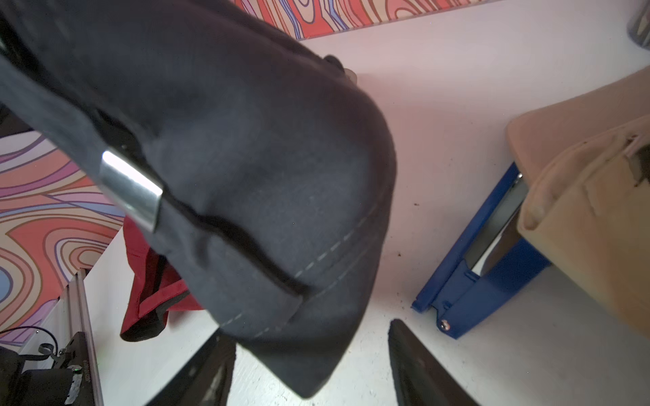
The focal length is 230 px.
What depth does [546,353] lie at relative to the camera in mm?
149

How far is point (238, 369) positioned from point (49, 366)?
421 mm

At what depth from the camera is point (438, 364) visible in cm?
7.0

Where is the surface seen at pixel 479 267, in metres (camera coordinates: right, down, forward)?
(0.122, 0.045, 0.167)

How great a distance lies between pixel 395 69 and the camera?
347 mm

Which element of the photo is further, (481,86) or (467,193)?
(481,86)

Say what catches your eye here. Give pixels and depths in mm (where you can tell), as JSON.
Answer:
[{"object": "silver buckle", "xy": [130, 190]}, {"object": "beige cap", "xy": [580, 210], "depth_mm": 110}]

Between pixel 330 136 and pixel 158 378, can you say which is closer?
pixel 330 136

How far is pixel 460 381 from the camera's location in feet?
0.532

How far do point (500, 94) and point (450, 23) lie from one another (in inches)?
6.41

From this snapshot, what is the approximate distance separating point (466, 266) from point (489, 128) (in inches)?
5.90

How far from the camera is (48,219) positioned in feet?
1.655

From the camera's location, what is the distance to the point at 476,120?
24.7 centimetres

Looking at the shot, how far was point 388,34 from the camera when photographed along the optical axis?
0.392 metres

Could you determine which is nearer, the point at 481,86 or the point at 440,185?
the point at 440,185

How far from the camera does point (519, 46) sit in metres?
0.263

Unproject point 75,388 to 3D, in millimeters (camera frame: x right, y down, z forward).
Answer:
(-360, 263, 342)

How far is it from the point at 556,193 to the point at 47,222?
819 millimetres
